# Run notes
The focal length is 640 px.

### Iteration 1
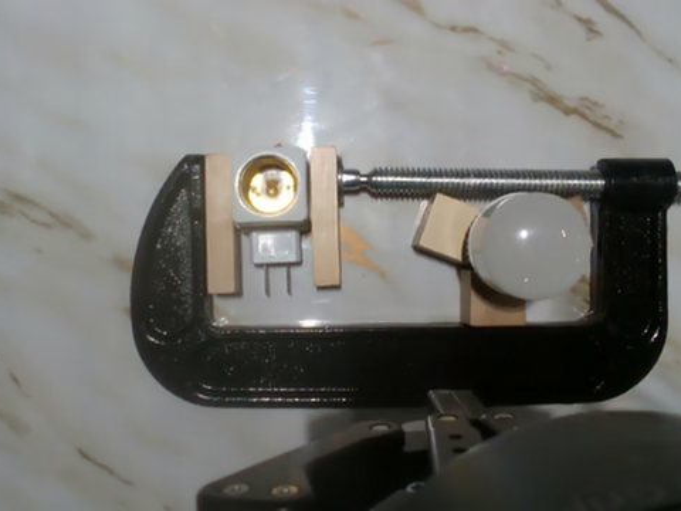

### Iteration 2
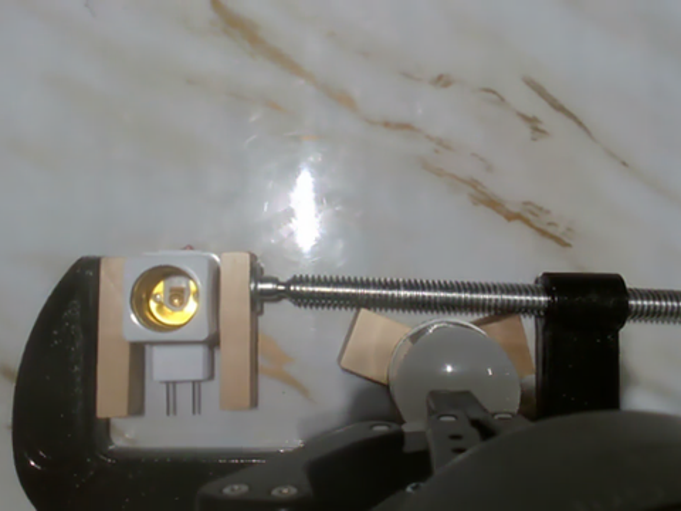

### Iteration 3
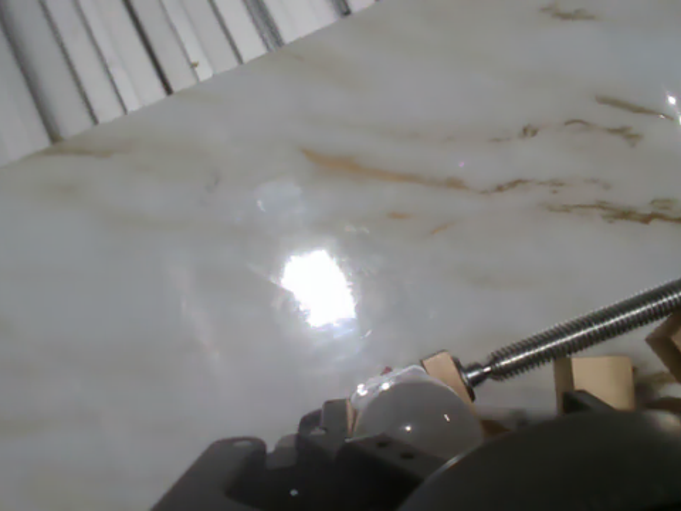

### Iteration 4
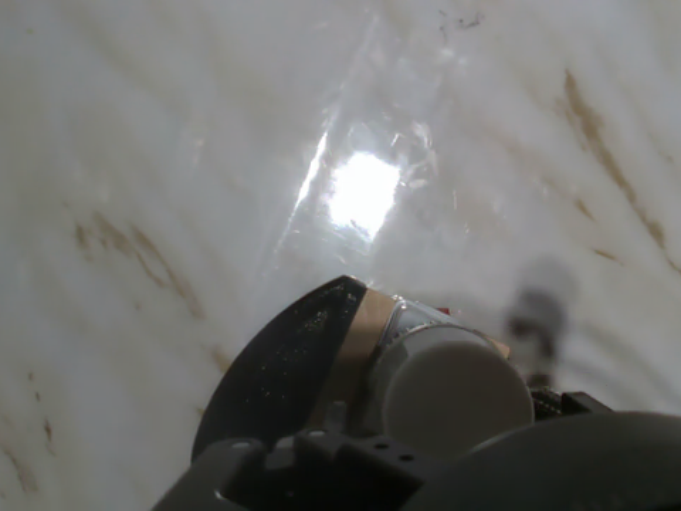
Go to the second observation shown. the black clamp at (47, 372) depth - 31.3 cm
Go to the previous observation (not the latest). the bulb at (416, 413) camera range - 23.9 cm
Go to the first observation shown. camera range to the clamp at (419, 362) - 35.5 cm
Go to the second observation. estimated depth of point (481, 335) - 24.9 cm
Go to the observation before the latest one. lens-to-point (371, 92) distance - 37.2 cm
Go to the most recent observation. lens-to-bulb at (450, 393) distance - 20.7 cm
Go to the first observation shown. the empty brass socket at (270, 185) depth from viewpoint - 34.6 cm
